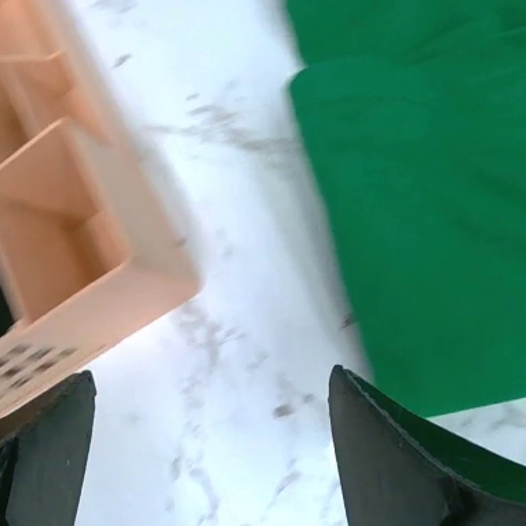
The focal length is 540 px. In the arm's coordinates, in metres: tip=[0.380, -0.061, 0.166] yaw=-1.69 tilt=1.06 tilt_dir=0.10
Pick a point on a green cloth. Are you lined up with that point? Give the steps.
Green cloth: pixel (472, 116)
Going straight down, the gripper lands at: (317, 389)
Gap right in the image ≈ 0.085 m
Gap up in the image ≈ 0.133 m
Image right, in the arm's axes = (cos(yaw), sin(yaw)) = (cos(-1.69), sin(-1.69)) = (-0.119, -0.993)
Image up, in the arm's axes = (-sin(yaw), cos(yaw)) = (0.993, -0.119)
Move = gap right · image right + gap up · image up = 0.085 · (-0.119, -0.993) + 0.133 · (0.993, -0.119) = (0.122, -0.100) m
Goal = tip + move = (0.380, -0.061) + (0.122, -0.100) = (0.502, -0.161) m
Length of the move = √(0.122² + (-0.100)²) = 0.158 m
Lined up (within 0.02 m)? 0.158 ≥ 0.02, so no
